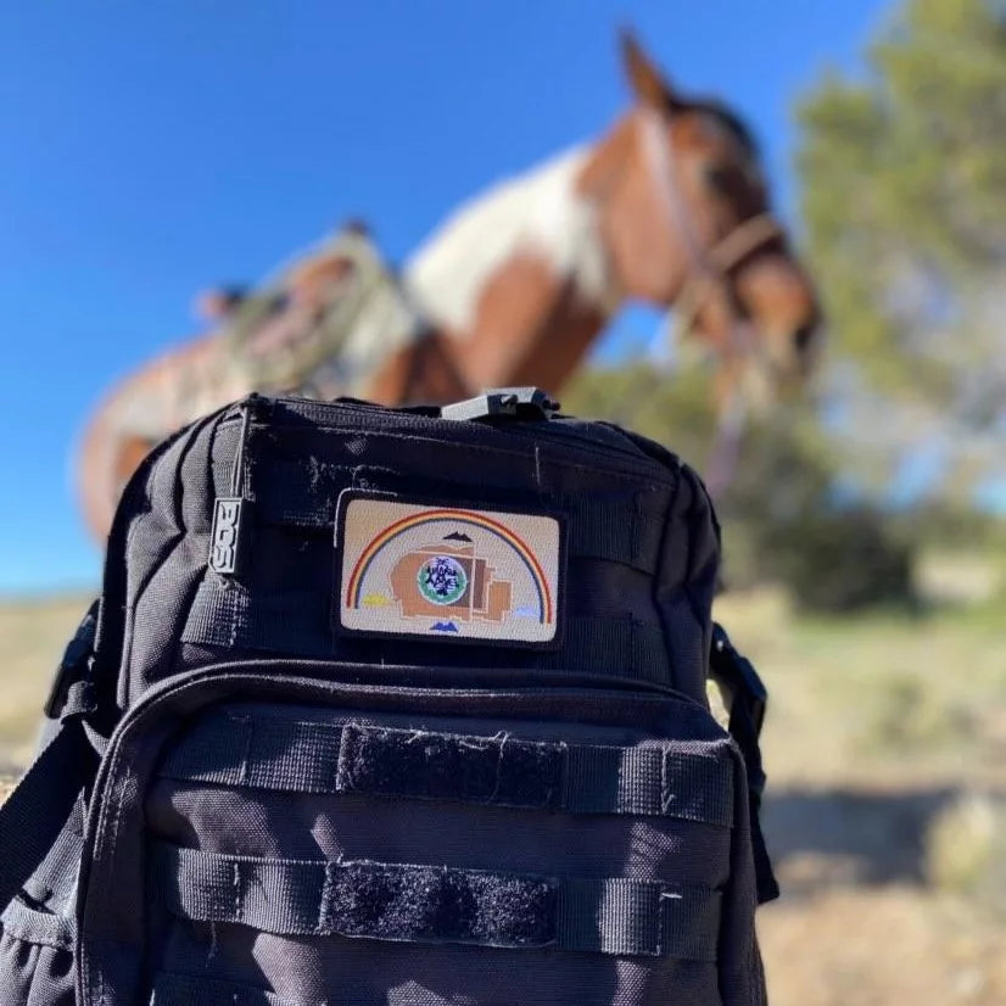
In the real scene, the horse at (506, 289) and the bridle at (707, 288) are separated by 1.4 feet, point to point.
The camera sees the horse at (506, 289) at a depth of 8.5 feet.
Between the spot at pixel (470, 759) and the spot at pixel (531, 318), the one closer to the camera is the spot at pixel (470, 759).
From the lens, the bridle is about 9.0 feet away.
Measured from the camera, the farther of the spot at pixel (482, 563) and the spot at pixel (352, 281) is the spot at pixel (352, 281).
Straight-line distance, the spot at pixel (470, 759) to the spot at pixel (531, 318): 4.8 feet.
